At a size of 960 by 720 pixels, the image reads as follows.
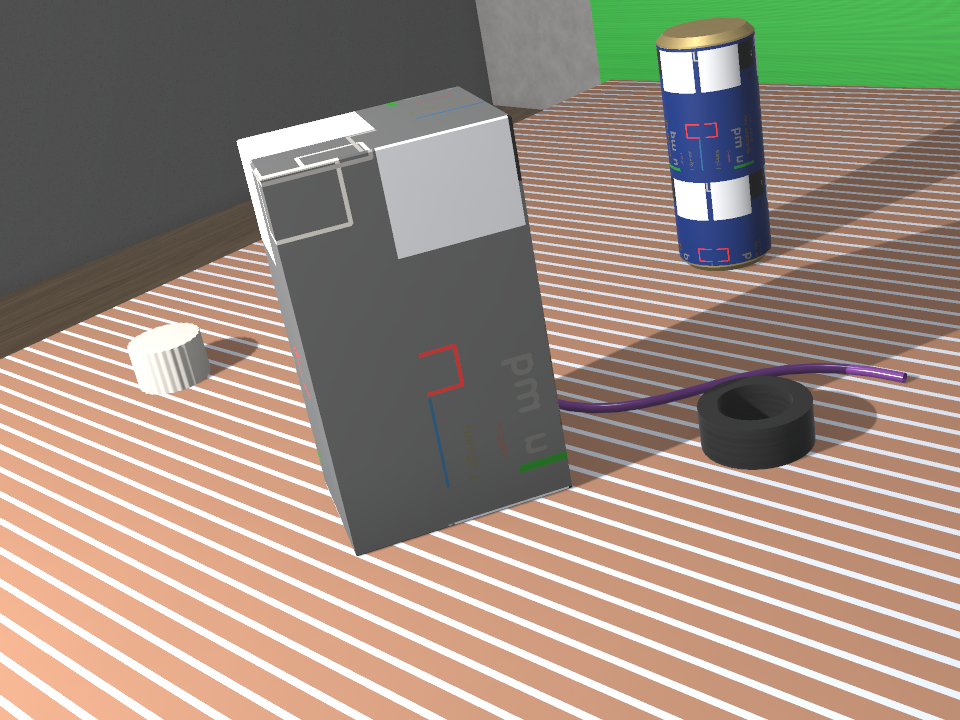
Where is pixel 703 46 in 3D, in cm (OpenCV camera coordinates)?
(11.8, -16.5, 65.5)

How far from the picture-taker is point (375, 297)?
0.469 meters

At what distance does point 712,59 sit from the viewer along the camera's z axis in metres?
0.657

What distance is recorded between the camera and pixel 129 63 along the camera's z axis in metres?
3.679

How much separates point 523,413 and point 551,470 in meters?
0.031

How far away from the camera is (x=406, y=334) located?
0.478 metres

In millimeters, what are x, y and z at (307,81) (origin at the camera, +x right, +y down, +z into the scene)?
(-568, -917, 4095)

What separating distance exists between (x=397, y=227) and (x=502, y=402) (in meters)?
0.087

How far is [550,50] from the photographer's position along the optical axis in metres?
4.302

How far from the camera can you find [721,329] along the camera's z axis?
0.642 m

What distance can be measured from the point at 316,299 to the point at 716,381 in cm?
21.1

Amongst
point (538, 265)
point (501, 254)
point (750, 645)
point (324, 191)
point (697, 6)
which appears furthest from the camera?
point (697, 6)

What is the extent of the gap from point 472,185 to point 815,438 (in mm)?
187

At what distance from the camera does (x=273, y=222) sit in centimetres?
44.7

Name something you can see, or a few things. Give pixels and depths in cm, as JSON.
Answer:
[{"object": "cap", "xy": [169, 358], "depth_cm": 68.3}]

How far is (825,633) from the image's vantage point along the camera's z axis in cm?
41.5

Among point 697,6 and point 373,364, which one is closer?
point 373,364

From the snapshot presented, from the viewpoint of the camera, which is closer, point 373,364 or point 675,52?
point 373,364
